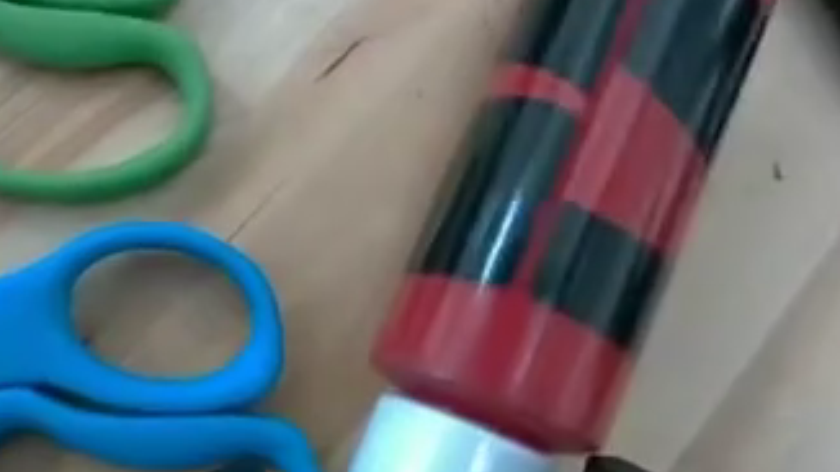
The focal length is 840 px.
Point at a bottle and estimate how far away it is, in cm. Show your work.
Pixel: (534, 282)
Opposite edges: (447, 184), (666, 276)
Size in the image = √((666 − 447)² + (276 − 184)²) = 238 px
Real size ≈ 3.1 cm
Depth = focal length × real size ÷ size in the image = 840 × 3.1 ÷ 238 = 10.9 cm
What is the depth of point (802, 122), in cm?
14.6
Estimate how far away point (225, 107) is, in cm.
13.5
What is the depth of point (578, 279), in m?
0.10
